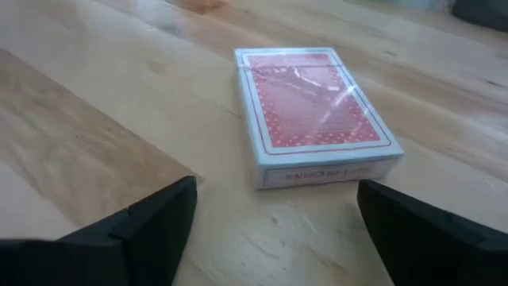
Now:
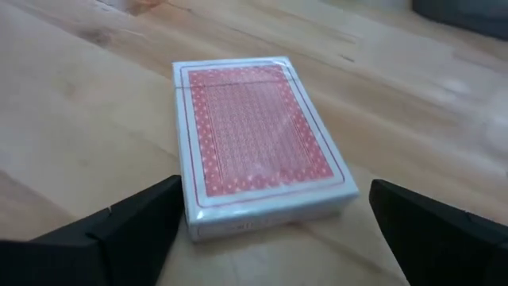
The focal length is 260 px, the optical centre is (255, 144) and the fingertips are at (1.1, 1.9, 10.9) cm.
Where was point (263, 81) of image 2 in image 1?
[312, 65]
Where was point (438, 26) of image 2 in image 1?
[476, 28]
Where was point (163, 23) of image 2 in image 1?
[225, 20]
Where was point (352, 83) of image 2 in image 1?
[394, 71]
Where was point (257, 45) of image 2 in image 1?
[305, 39]
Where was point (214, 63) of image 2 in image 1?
[269, 50]
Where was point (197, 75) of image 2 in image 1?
[255, 59]
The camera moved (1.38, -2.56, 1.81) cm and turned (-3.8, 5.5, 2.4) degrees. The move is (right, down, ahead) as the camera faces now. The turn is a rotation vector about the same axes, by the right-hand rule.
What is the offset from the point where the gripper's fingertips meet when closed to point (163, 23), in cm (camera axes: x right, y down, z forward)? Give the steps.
Same point in image 1: (225, 20)
Lens distortion: small
With the camera's turn undone = (225, 20) rotated by (3.8, -5.5, -2.4) degrees = (192, -2)
Disparity in x = 192 - 163 = 29 px
Pixels from centre = 192 - 255 = -63 px
Depth = (focal length * move right - pixels from centre * move ahead) / disparity = (260 * 1.38 - (-63) * 1.81) / 29 = (358.8 - (-114.03)) / 29 = 472.83 / 29 = 16.3 cm
Right of the camera = (x - centre x) * depth / focal length = (163 - 255) * 16.3 / 260 = -5.8 cm
Down from the camera = (y - centre y) * depth / focal length = (23 - 144) * 16.3 / 260 = -7.6 cm
From the fingertips = (right, down, depth) - fingertips = (-5.8, -7.6, 16.3) - (1.1, 1.9, 10.9) = (-6.9, -9.5, 5.4) cm
Would closing now pinch that exact spot? no
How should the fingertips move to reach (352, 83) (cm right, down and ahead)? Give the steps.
Same point in image 1: (394, 71)
Lens distortion: small
With the camera's turn undone = (394, 71) rotated by (3.8, -5.5, -2.4) degrees = (363, 51)
Disparity in y = 51 - 83 = -32 px
Pixels from centre = 51 - 144 = -93 px
Depth = (focal length * move down - pixels from centre * move ahead) / disparity = (260 * (-2.56) - (-93) * 1.81) / (-32) = (-665.6 - (-168.33)) / (-32) = -497.27 / (-32) = 15.5 cm
Right of the camera = (x - centre x) * depth / focal length = (352 - 255) * 15.5 / 260 = 5.8 cm
Down from the camera = (y - centre y) * depth / focal length = (83 - 144) * 15.5 / 260 = -3.6 cm
From the fingertips = (right, down, depth) - fingertips = (5.8, -3.6, 15.5) - (1.1, 1.9, 10.9) = (4.7, -5.5, 4.6) cm
Would closing now pinch that exact spot? no
